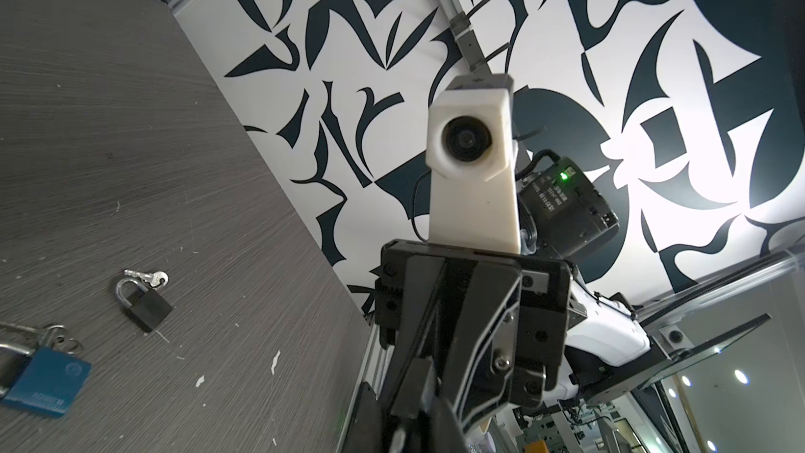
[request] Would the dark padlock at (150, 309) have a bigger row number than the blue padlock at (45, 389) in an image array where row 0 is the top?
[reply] No
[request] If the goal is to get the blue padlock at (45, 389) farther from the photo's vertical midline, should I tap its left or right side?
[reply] Right
